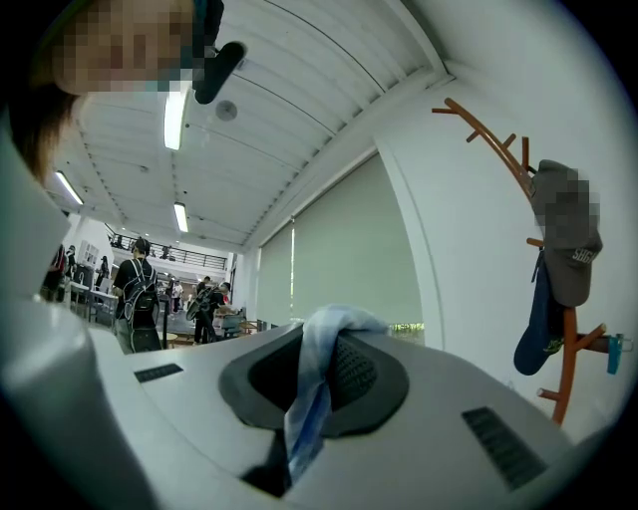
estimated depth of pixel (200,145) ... 54.9 inches
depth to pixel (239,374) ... 1.9 inches
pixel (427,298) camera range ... 26.8 inches
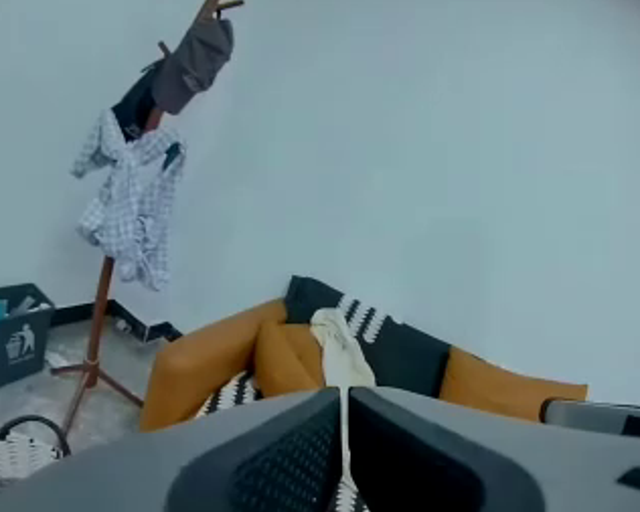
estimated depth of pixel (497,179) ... 38.4 inches
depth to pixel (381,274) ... 43.9 inches
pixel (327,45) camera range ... 44.8 inches
